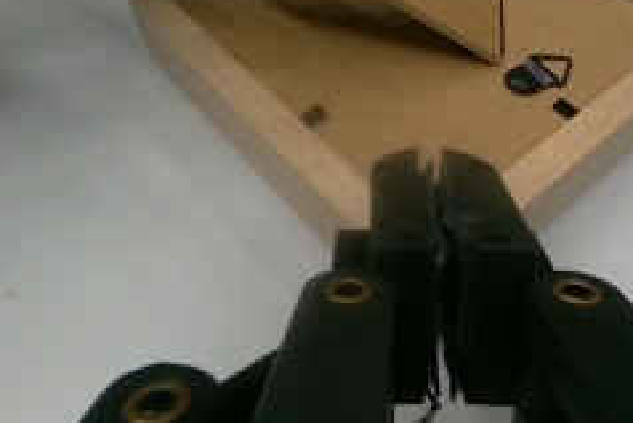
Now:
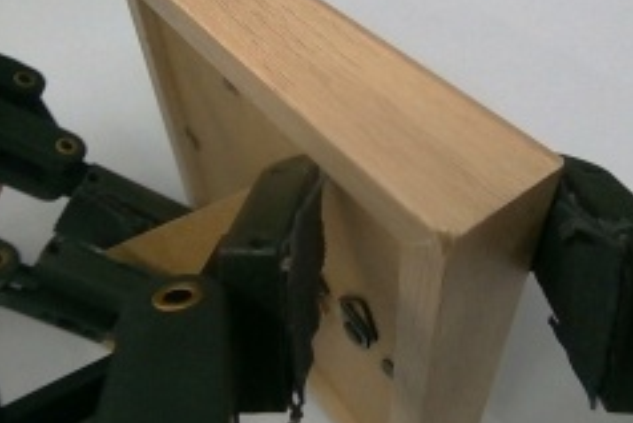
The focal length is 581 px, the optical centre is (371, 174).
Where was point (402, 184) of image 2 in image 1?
moved
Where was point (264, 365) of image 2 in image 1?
on the gripper
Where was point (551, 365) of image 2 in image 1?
hidden
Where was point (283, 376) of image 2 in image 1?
on the gripper
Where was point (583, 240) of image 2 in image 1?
on the gripper
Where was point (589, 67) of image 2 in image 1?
out of view
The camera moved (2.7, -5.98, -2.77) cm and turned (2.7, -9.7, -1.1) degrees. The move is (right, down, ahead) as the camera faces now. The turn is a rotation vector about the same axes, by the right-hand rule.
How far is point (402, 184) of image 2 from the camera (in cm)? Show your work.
Same point in image 1: it moved, so can't triangulate
Depth ≈ 7.8 cm
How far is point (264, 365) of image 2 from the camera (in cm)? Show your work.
Same point in image 1: it moves with the camera, so can't triangulate
Depth ≈ 7.2 cm
